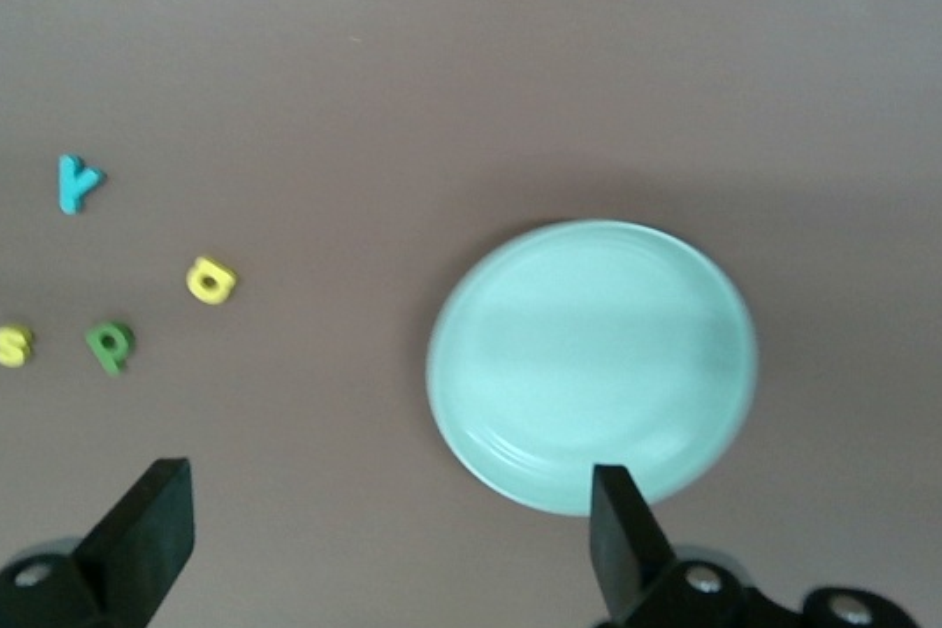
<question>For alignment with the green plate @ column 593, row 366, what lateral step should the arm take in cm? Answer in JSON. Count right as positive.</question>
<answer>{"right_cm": 11.1}</answer>
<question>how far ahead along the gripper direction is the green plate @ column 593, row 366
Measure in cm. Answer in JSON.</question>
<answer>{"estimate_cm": 26.8}</answer>
